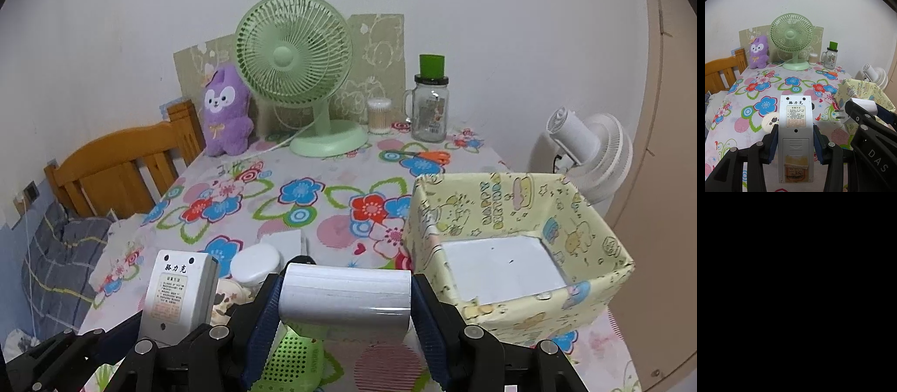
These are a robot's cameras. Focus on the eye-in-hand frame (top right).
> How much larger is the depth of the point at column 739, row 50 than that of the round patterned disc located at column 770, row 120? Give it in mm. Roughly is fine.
226
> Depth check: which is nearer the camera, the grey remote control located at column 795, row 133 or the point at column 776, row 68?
grey remote control located at column 795, row 133
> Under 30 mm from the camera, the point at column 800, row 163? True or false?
False.
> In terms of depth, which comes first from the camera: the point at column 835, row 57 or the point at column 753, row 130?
point at column 753, row 130
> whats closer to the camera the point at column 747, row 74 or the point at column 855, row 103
point at column 855, row 103
